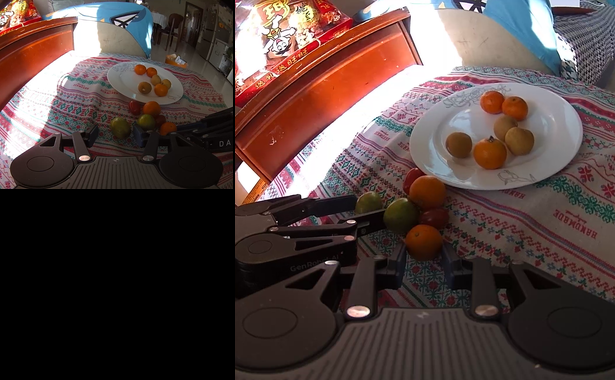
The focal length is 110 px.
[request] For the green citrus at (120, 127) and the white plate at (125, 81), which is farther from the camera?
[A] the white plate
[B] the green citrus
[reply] [A] the white plate
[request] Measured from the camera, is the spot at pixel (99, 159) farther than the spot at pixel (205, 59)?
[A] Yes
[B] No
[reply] [B] No
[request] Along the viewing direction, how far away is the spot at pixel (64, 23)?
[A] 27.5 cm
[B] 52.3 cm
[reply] [A] 27.5 cm
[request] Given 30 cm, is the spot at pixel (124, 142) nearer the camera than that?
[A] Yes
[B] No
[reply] [A] Yes
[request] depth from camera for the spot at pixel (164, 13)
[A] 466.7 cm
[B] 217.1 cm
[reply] [B] 217.1 cm
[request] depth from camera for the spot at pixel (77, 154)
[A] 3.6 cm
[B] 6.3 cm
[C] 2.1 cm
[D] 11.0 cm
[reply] [B] 6.3 cm
